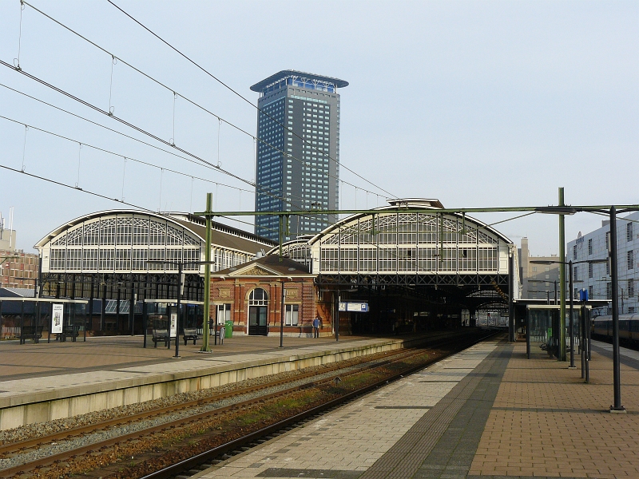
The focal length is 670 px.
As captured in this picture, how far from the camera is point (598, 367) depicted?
1065 inches

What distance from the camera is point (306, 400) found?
19.7 meters

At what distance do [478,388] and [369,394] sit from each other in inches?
123

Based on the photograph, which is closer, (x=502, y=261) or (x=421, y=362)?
(x=421, y=362)

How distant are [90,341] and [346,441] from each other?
29834 millimetres

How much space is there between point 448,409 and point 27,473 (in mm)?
8680

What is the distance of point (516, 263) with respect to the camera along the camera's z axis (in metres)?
64.8

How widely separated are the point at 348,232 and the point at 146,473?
48.3m

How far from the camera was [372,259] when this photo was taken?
57.2 m

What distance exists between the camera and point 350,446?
10.9 meters

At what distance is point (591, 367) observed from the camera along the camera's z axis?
27188 millimetres

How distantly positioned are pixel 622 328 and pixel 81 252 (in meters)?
49.1

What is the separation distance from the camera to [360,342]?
45781 millimetres

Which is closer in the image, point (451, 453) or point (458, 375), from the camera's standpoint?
point (451, 453)

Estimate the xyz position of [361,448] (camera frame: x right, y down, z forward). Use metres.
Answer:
(0.67, 3.34, 10.76)

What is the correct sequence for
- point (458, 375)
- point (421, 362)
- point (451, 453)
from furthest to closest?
point (421, 362)
point (458, 375)
point (451, 453)

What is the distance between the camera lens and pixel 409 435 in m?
11.7

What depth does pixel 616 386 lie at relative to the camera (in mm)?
14422

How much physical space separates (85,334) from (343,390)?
20.3m

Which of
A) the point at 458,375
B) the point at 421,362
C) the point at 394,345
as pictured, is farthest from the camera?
the point at 394,345

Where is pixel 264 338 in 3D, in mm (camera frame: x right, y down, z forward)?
(-4109, 7469, 50531)

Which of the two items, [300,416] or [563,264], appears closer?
[300,416]

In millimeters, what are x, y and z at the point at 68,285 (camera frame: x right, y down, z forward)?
(-25460, 4655, 68188)
